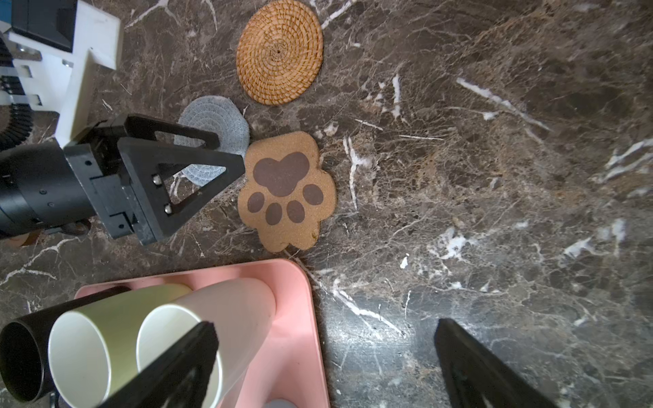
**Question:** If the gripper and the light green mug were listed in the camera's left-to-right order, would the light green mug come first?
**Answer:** Yes

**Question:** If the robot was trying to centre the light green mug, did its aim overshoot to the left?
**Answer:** No

